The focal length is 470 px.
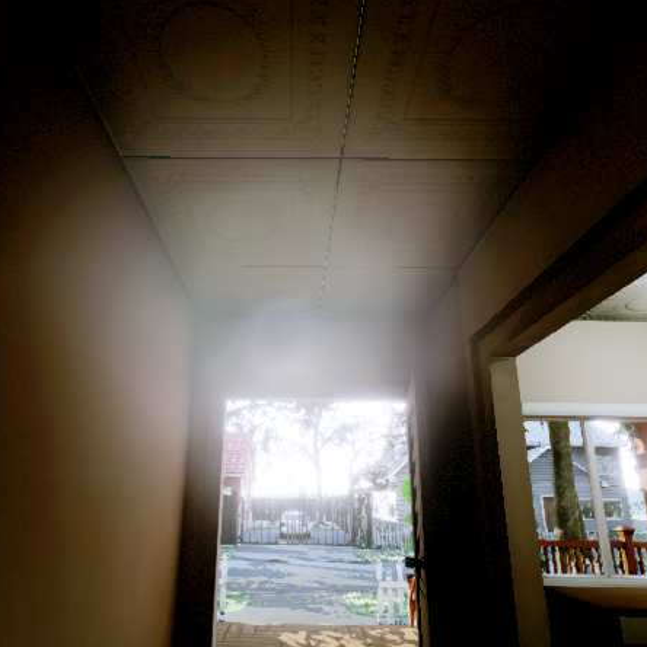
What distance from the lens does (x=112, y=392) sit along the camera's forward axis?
197 centimetres

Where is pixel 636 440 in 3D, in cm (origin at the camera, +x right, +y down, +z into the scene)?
(436, 168, 678)

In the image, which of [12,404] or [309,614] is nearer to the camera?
[12,404]

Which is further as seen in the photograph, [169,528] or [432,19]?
[169,528]

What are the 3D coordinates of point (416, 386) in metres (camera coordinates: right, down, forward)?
(0.55, 0.39, 2.84)

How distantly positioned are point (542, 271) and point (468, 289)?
0.85 m

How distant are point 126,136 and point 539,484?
34269 mm

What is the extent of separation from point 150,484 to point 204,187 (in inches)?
64.1

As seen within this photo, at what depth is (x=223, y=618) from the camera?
7.63 m

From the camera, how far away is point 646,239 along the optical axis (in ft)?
5.16

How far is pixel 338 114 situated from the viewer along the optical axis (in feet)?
6.42

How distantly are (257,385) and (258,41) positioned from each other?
8.26 feet

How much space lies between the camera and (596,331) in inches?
160

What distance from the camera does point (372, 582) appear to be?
13596mm

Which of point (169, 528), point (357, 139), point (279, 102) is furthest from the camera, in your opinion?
point (169, 528)

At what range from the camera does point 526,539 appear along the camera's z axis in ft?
7.69

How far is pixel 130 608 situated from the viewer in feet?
6.97

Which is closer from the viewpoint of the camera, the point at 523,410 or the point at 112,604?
the point at 112,604

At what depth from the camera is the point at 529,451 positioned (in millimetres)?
33434

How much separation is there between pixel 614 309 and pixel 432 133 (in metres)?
2.66

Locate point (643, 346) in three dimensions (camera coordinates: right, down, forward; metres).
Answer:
(2.61, 0.21, 4.05)

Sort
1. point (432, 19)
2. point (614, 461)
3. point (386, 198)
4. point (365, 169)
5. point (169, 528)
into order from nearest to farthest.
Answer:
point (432, 19)
point (365, 169)
point (386, 198)
point (169, 528)
point (614, 461)

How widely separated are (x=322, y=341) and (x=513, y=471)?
1842 mm
